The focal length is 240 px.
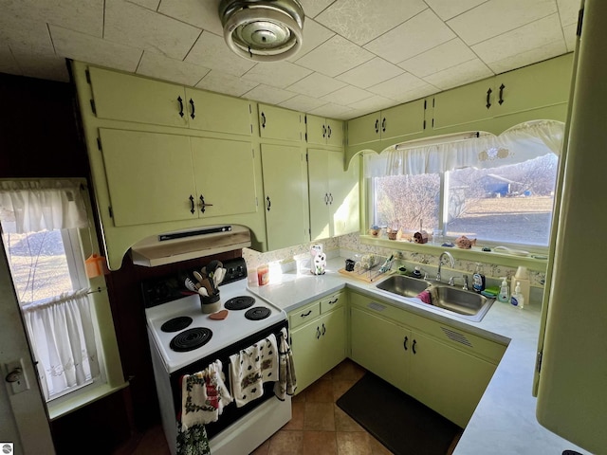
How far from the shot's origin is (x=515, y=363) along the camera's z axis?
1230mm

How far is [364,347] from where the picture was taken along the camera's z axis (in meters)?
2.27

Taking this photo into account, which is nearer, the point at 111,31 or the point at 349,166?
the point at 111,31

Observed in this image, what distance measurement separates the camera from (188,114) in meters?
1.59

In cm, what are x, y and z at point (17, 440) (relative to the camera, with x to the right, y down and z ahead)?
(-132, 98, 112)

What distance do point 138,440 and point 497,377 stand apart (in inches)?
93.0

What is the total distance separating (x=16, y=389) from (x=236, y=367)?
97 centimetres

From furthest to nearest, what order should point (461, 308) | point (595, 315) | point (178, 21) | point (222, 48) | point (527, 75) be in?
1. point (461, 308)
2. point (527, 75)
3. point (222, 48)
4. point (178, 21)
5. point (595, 315)

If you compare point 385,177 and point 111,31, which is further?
point 385,177

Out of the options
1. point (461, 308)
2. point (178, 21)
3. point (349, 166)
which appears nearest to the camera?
point (178, 21)

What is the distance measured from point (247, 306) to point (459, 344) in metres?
1.50

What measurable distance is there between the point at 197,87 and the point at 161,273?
53.1 inches

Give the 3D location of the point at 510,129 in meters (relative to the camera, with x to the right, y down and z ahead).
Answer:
(1.45, -0.69, 1.70)

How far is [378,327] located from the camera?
211 cm

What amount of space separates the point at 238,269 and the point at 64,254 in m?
1.14

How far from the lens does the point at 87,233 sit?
1574 mm

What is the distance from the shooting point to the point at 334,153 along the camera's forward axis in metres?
2.53

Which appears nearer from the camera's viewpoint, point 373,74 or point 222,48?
point 222,48

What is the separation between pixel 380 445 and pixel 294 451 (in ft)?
1.96

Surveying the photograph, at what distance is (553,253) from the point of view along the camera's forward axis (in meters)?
0.57

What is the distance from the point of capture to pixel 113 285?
5.44ft

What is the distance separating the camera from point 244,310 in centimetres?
180

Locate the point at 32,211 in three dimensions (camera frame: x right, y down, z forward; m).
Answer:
(-1.53, -0.09, 1.37)
